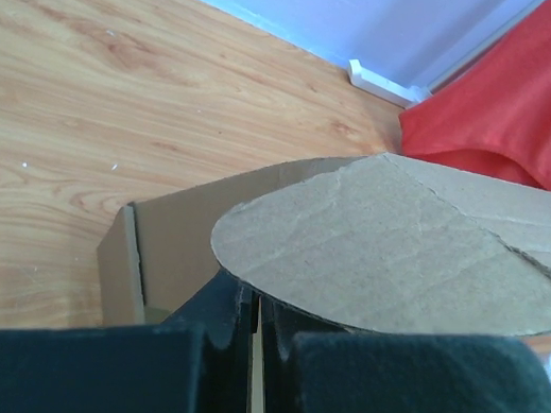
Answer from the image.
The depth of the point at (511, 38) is fifty-one centimetres.
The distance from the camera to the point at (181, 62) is forty-four centimetres.
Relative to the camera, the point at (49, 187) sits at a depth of twenty-eight centimetres.
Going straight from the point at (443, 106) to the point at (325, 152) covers eighteen centimetres.
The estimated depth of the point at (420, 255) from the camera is eight centimetres.
